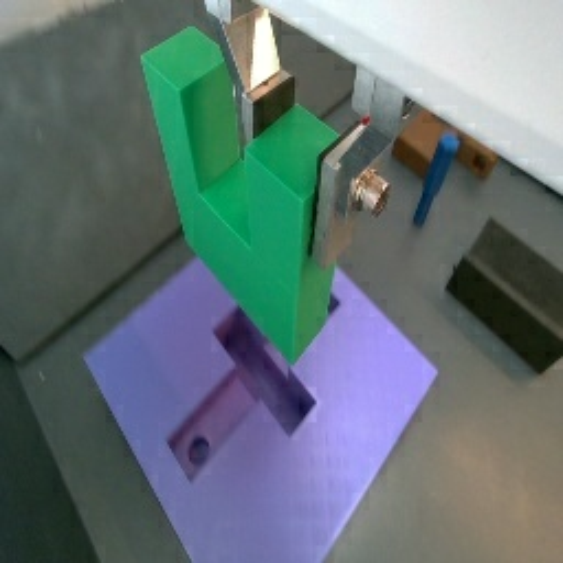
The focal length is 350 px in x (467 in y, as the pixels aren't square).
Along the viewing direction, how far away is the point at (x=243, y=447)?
about 0.28 m
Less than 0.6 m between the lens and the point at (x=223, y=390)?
yes
